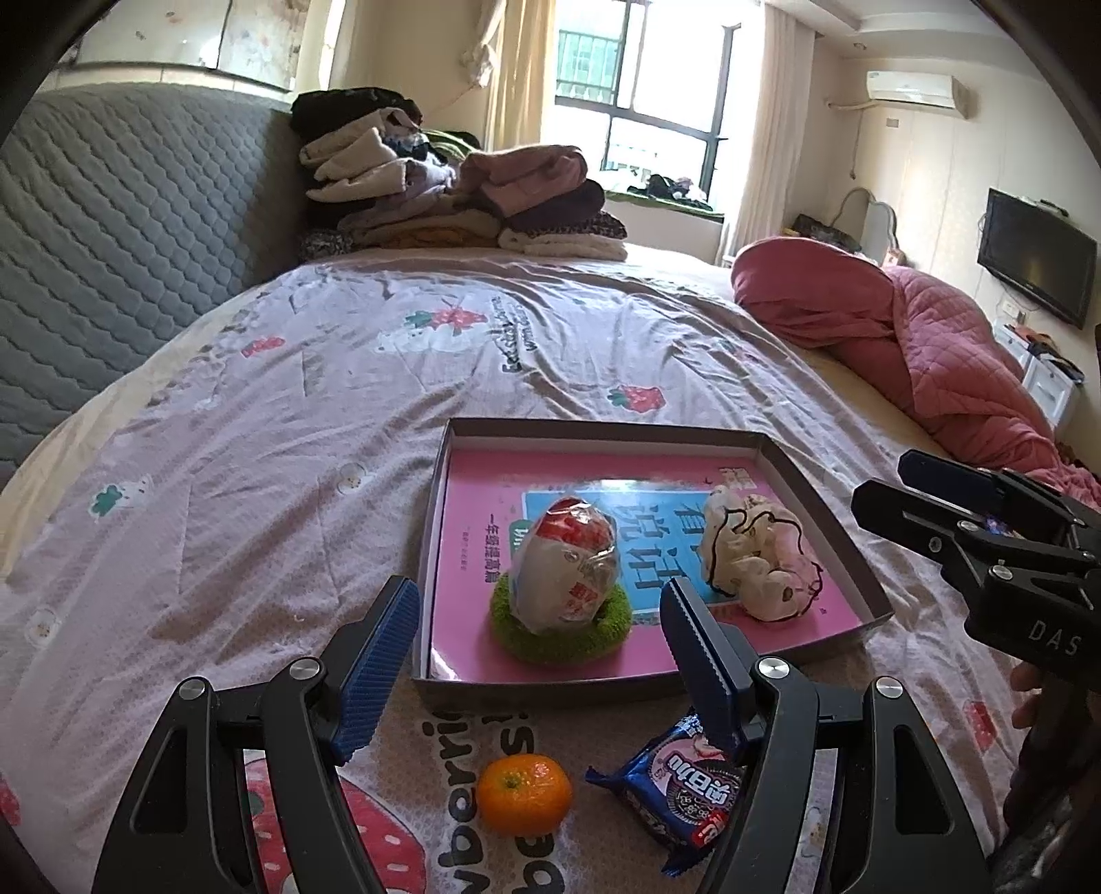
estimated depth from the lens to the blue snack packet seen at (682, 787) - 0.138 m
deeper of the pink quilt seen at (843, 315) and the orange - the pink quilt
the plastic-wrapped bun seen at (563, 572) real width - 0.049 m
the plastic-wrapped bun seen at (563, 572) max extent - 0.069 m
